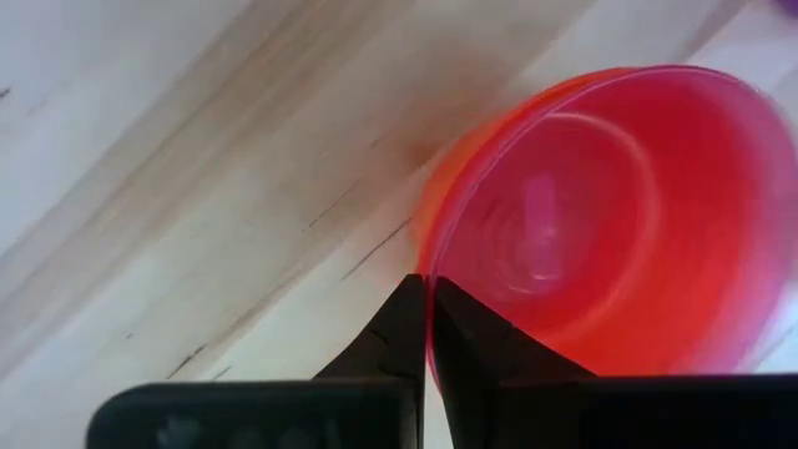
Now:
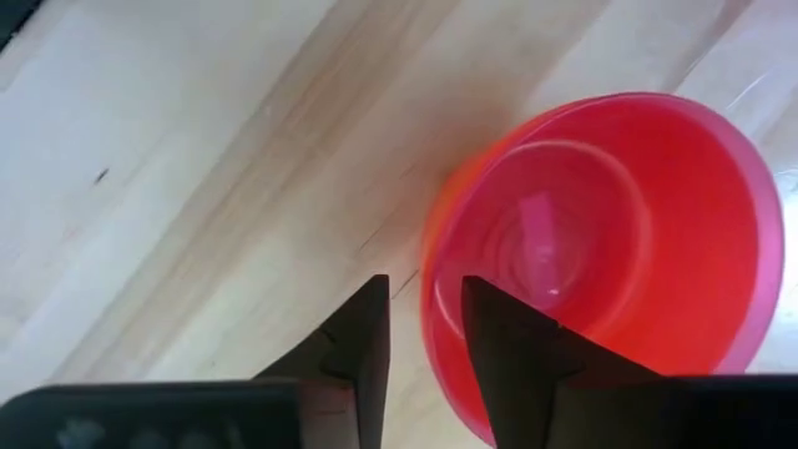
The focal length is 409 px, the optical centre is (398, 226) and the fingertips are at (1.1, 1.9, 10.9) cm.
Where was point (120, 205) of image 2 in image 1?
[26, 137]
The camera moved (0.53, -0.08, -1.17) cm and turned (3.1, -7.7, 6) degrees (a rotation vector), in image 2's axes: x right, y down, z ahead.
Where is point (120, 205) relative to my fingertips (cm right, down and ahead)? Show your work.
Match in image 1: (26, 137)
Lens distortion: small
Without the rotation = (26, 137) rotated by (-3.1, 7.7, -6) degrees = (113, 200)
Disparity in x = 113 − 120 = -7 px, too small to triangulate
Depth ≈ 13.8 cm
Right of the camera = (x − centre x) × depth / focal length = (120 − 398) × 13.8 / 409 = -9.4 cm
Down from the camera = (y − centre y) × depth / focal length = (205 − 226) × 13.8 / 409 = -0.7 cm
From the fingertips = (right, down, depth) − fingertips = (-9.4, -0.7, 13.8) − (1.1, 1.9, 10.9) = (-10.5, -2.6, 2.9) cm
If I closed now, would that point be between the fingertips? no
